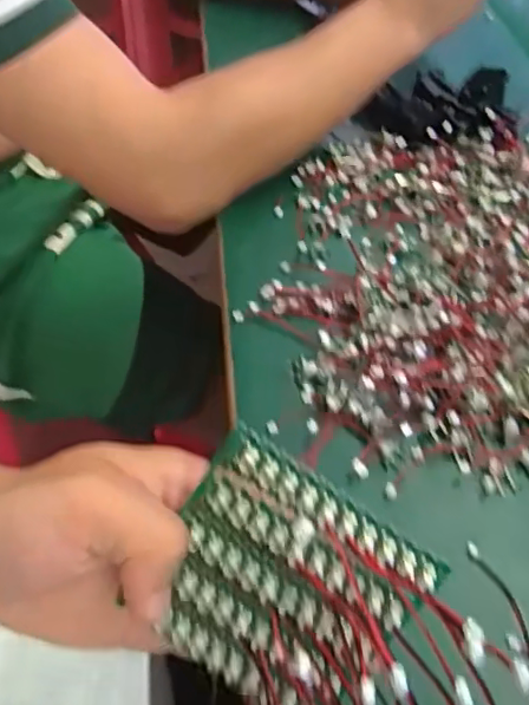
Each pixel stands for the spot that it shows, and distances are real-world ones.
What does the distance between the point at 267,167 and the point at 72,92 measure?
13.9 centimetres

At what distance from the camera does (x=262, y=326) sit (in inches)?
16.11

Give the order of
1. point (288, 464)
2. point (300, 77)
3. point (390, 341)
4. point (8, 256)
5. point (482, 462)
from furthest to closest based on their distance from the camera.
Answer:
point (8, 256) > point (300, 77) > point (390, 341) > point (482, 462) > point (288, 464)

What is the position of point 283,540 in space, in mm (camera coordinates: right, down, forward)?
(6, 61, 228)

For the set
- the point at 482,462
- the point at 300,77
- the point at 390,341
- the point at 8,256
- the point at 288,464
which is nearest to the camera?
the point at 288,464

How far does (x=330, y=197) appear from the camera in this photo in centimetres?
47.0

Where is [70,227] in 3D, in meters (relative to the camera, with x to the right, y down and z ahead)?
(-0.190, -0.123, 0.639)

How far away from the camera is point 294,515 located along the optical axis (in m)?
0.23

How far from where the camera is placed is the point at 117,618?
0.26m

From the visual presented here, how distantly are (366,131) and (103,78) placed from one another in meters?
0.22

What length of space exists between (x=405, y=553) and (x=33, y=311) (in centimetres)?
49.9

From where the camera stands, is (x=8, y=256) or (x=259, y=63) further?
(x=8, y=256)

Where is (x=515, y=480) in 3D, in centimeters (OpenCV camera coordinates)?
(12.6, 6.3, 34.6)

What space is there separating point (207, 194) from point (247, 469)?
0.26 m

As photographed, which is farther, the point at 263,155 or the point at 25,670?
the point at 263,155

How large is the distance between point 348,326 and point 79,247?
358 millimetres

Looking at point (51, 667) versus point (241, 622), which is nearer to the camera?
point (241, 622)

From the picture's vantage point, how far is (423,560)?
0.734ft

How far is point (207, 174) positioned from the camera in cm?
43.2

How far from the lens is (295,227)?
0.47 m

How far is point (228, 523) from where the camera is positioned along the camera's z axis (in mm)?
230

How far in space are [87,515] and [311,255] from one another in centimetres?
26.4

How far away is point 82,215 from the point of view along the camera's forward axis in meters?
0.66
